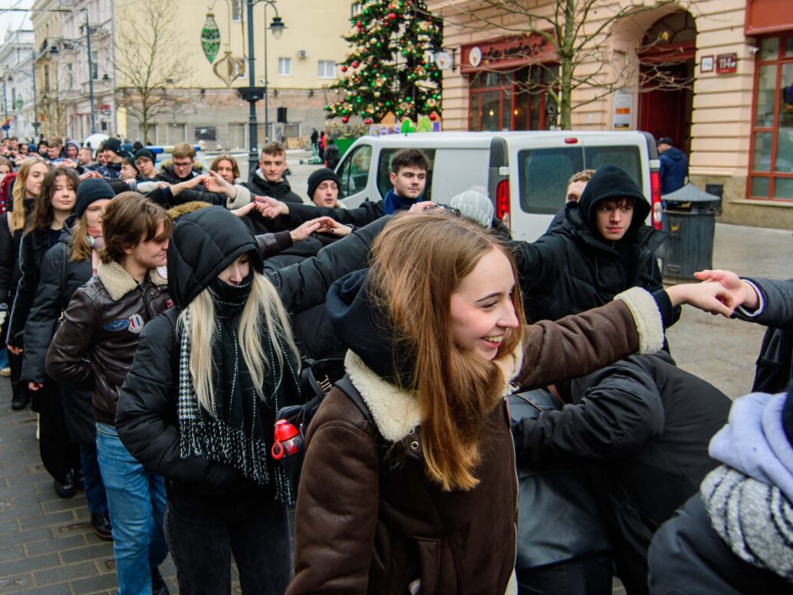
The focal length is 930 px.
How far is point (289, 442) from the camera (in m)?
2.368
